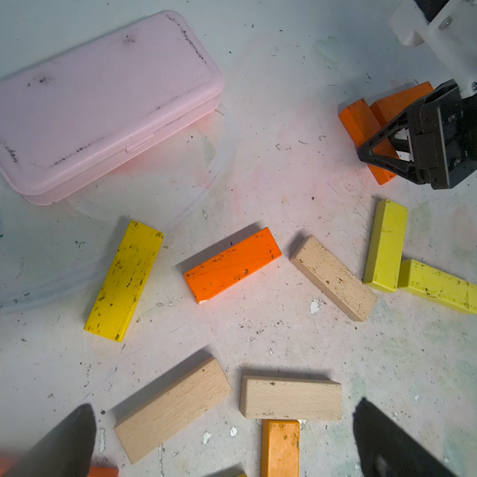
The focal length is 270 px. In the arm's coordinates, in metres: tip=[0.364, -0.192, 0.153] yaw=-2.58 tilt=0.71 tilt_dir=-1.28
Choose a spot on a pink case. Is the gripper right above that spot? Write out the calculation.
Pink case: pixel (95, 103)
Where the gripper would land: (187, 353)
Offset right in the image: about -0.083 m
Offset up in the image: about 0.186 m
Image right, in the arm's axes = (cos(yaw), sin(yaw)) = (cos(-2.58), sin(-2.58)) = (-0.846, -0.533)
Image up, in the arm's axes = (-sin(yaw), cos(yaw)) = (0.533, -0.846)
Move = offset right * image right + offset up * image up = -0.083 * (-0.846, -0.533) + 0.186 * (0.533, -0.846) = (0.169, -0.113) m
Goal = tip + move = (0.364, -0.192) + (0.169, -0.113) = (0.533, -0.305) m
Distance to move = sqrt(0.169^2 + (-0.113)^2) = 0.203 m
Lined up (within 0.02 m)? 0.203 >= 0.02, so no
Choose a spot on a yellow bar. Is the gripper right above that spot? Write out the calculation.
Yellow bar: pixel (122, 280)
Where the gripper would land: (187, 353)
Offset right in the image: about -0.055 m
Offset up in the image: about 0.056 m
Image right, in the arm's axes = (cos(yaw), sin(yaw)) = (cos(-2.58), sin(-2.58)) = (-0.846, -0.533)
Image up, in the arm's axes = (-sin(yaw), cos(yaw)) = (0.533, -0.846)
Move = offset right * image right + offset up * image up = -0.055 * (-0.846, -0.533) + 0.056 * (0.533, -0.846) = (0.076, -0.018) m
Goal = tip + move = (0.364, -0.192) + (0.076, -0.018) = (0.440, -0.210) m
Distance to move = sqrt(0.076^2 + (-0.018)^2) = 0.078 m
Lined up (within 0.02 m)? 0.078 >= 0.02, so no
